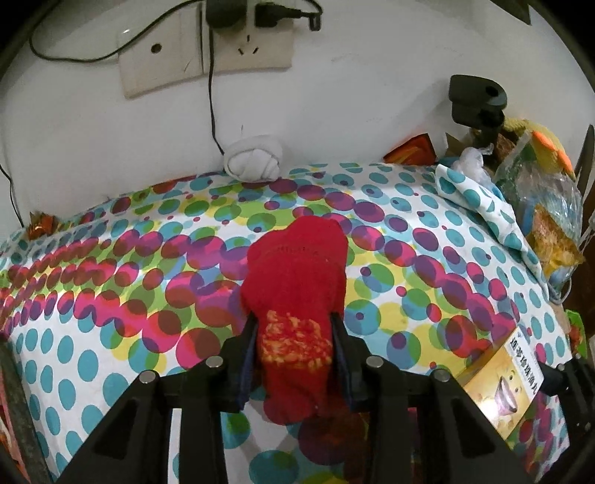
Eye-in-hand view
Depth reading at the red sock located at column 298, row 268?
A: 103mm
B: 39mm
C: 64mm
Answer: A
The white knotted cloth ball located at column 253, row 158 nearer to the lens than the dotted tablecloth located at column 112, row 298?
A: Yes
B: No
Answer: B
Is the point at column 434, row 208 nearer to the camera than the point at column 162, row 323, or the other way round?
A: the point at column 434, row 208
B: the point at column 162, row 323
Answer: B
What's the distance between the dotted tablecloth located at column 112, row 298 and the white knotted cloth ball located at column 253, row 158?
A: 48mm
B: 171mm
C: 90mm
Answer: B
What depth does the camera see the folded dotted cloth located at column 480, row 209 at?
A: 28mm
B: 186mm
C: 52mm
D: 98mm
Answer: B
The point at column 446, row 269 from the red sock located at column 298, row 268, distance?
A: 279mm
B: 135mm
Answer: B
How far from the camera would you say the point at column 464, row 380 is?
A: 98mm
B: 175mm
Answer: A
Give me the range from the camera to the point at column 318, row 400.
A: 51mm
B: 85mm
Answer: B
